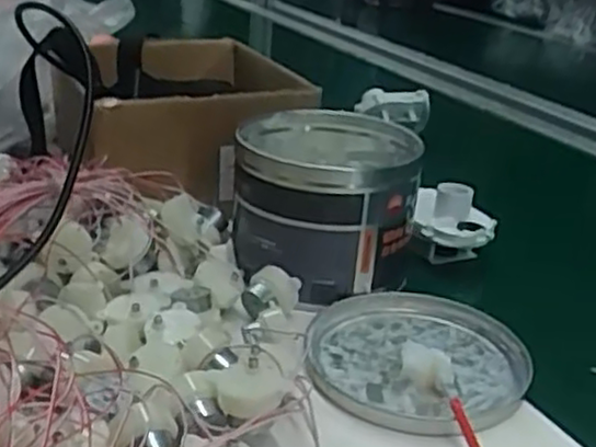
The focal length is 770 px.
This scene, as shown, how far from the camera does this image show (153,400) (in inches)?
14.12

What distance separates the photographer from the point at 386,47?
140.5cm

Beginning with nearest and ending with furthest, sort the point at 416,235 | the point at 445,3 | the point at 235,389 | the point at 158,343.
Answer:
1. the point at 235,389
2. the point at 158,343
3. the point at 416,235
4. the point at 445,3

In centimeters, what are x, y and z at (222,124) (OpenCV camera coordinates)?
(-5.8, -7.6, 59.2)

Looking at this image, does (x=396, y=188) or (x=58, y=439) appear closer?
(x=58, y=439)

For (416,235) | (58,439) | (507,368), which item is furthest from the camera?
(416,235)

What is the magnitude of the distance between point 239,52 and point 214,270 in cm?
31.8

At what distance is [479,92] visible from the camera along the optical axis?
1101mm

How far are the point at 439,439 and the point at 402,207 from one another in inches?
6.40

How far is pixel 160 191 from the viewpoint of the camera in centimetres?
54.6

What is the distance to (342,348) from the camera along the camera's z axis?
0.475 m

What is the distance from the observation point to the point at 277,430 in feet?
1.304

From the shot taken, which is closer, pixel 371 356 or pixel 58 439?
pixel 58 439

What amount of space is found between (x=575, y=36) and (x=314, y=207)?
1335 millimetres

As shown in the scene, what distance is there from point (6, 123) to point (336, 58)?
0.816 metres

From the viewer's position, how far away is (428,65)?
1240 mm

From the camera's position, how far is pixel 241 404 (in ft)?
1.216

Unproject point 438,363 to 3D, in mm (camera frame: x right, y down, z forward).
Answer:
(82, 82, 455)

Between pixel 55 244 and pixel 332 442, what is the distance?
8.12 inches

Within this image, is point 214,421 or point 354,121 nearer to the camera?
point 214,421

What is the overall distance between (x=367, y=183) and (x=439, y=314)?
0.102 m

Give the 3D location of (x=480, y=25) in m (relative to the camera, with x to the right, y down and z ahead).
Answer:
(0.430, -0.466, 1.840)

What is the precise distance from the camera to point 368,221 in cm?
50.4
